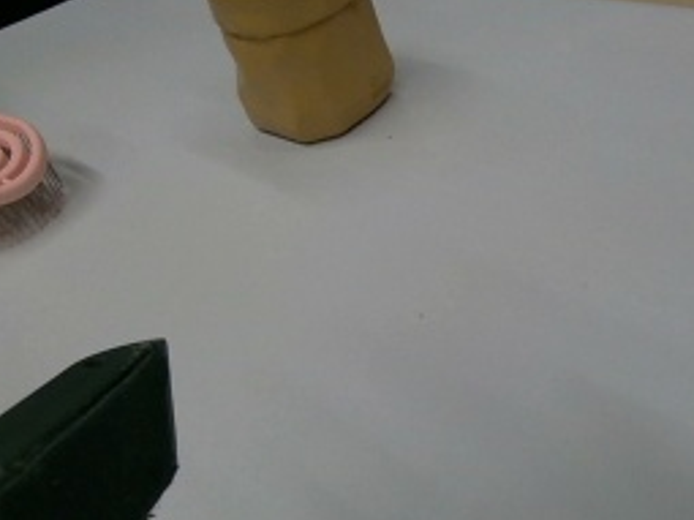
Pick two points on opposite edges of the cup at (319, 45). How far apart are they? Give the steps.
Real size ≈ 7.6 cm
Endpoints: (237, 73), (379, 26)
Size in pixels = √((379 − 237)² + (73 − 26)²) = 150 px
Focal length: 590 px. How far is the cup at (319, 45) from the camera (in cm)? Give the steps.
Depth = focal length × real size ÷ size in pixels = 590 × 7.6 ÷ 150 = 29.9 cm
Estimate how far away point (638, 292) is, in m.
0.210
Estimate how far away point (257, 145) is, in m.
0.321
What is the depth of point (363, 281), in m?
0.235
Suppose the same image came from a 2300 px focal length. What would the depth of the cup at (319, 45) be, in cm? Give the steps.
Depth = focal length × real size ÷ size in pixels = 2300 × 7.6 ÷ 150 = 116.5 cm
